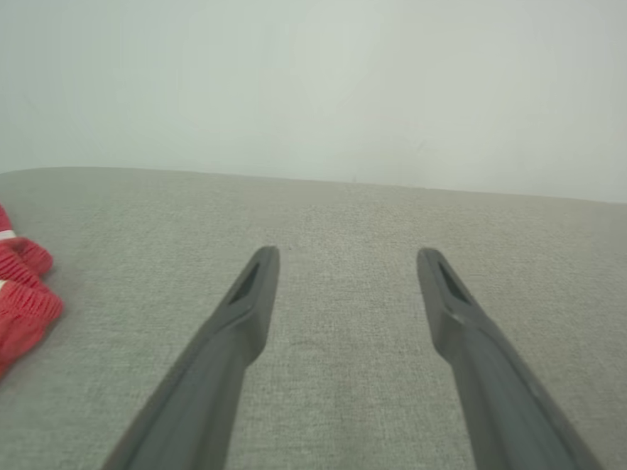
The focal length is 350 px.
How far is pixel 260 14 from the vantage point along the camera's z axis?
473 mm

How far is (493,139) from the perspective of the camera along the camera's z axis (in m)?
0.565

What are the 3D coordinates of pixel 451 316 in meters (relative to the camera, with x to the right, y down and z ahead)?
(0.032, 0.019, 0.077)

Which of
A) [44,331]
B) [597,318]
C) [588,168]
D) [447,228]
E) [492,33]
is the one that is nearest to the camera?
[44,331]

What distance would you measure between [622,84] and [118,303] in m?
0.749

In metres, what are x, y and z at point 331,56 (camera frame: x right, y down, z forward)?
(0.028, -0.258, 0.499)

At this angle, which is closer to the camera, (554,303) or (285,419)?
(285,419)

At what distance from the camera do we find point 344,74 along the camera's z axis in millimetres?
512

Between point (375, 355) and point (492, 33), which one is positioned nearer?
point (375, 355)

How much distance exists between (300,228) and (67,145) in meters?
0.483

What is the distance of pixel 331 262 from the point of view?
254mm

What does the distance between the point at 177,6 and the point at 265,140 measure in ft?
0.680

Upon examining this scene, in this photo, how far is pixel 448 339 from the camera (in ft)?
0.260

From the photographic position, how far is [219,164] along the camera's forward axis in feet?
1.908

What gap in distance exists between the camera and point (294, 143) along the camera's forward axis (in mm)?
566

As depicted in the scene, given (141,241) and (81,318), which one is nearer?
(81,318)

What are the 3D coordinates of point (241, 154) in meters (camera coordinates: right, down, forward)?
(-0.117, -0.132, 0.574)

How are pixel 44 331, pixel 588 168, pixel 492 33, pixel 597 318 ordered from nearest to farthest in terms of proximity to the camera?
pixel 44 331 < pixel 597 318 < pixel 492 33 < pixel 588 168

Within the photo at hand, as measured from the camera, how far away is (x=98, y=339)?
7.48 inches

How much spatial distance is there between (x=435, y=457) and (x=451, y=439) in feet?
0.041

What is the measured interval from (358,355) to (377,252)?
0.101 meters

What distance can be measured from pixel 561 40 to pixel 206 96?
1.762 feet

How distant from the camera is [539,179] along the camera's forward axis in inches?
23.73
